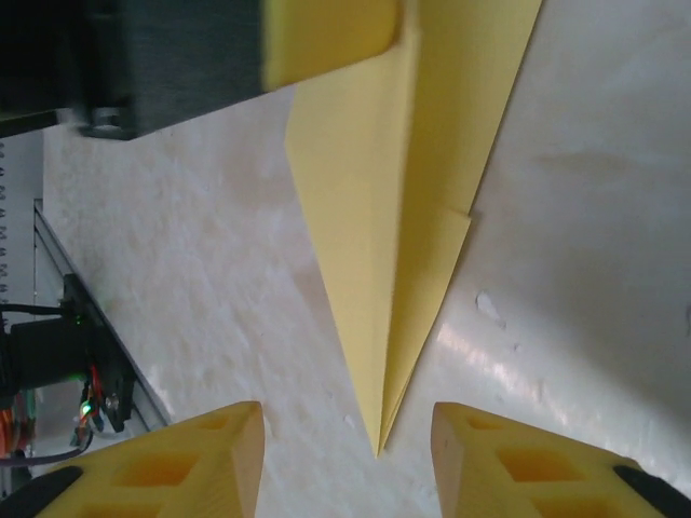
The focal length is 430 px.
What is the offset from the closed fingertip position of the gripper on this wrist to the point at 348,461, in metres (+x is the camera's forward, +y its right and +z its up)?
(0.082, 0.000, -0.047)

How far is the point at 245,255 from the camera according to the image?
0.724ft

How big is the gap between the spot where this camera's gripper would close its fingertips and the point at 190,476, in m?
0.039

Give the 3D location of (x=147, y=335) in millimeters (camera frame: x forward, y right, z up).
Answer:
(327, -154, -55)

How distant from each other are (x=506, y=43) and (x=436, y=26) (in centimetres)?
2.5

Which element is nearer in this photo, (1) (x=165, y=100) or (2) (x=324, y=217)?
(1) (x=165, y=100)

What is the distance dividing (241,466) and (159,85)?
3.31 inches

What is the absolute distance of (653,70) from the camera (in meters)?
0.095

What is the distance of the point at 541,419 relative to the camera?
11.8 cm

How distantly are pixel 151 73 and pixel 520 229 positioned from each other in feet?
0.334

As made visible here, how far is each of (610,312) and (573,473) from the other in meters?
0.054

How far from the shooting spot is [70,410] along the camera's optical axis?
1.784 ft

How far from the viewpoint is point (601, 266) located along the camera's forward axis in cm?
10.5

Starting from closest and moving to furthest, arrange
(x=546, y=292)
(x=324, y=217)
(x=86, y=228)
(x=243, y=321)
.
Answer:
1. (x=546, y=292)
2. (x=324, y=217)
3. (x=243, y=321)
4. (x=86, y=228)

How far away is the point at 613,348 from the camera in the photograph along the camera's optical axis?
0.104 metres

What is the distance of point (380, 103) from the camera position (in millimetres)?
150

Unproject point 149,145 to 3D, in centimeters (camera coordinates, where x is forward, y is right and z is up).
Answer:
(30.0, -13.9, 8.4)

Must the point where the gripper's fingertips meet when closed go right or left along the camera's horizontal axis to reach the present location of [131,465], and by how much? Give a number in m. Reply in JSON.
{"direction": "left", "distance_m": 0.035}

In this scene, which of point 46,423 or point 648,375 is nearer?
point 648,375

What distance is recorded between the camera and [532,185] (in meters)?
0.116

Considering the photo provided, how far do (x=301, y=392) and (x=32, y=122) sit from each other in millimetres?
143

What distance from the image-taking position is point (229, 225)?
0.754ft

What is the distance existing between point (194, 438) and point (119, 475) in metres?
0.013

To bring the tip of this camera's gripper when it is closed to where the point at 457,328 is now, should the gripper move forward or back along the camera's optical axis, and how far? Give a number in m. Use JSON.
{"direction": "forward", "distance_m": 0.042}

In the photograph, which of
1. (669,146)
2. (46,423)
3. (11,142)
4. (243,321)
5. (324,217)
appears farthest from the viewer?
(46,423)

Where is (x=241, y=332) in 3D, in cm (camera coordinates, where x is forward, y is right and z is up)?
(22.9, -5.6, -3.7)
